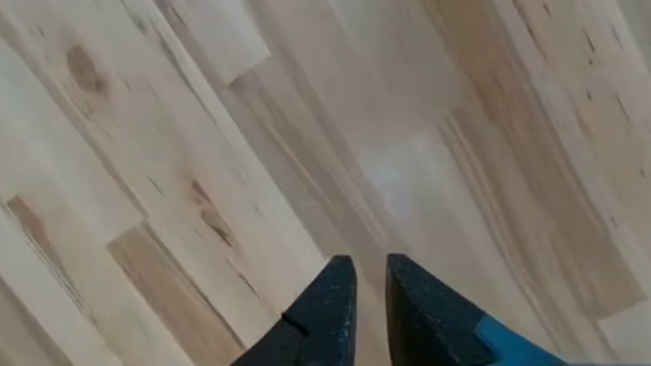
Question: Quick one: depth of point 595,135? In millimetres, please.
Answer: That's 286 mm.

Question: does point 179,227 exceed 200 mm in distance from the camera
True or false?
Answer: True.

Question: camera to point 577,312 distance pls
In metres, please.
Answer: About 0.32 m from the camera.

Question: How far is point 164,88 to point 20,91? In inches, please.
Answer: approx 4 in

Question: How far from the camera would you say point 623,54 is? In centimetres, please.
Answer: Depth: 27 cm.

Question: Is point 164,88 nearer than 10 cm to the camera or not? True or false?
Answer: False.

